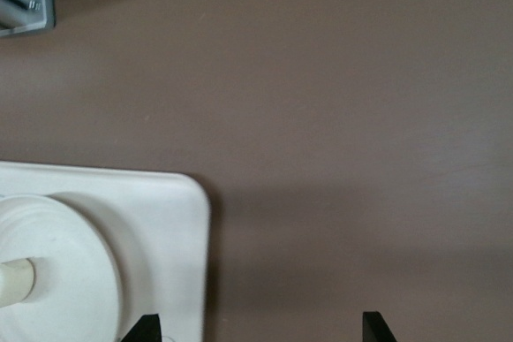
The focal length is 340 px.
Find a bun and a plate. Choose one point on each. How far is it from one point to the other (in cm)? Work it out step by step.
Bun: at (16, 285), depth ~ 34.4 cm
Plate: at (75, 282), depth ~ 34.2 cm
Gap in the image plane ~ 6.2 cm
Depth gap = 34.4 - 34.2 = 0.2 cm
Distance = sqrt(gap in the image plane**2 + depth gap**2) = sqrt(6.2**2 + 0.2**2) = 6.2 cm
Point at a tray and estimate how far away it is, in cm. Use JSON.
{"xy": [181, 263], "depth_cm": 32.0}
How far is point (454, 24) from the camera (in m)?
0.276
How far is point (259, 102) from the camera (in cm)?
30.9
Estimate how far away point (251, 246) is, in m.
0.314
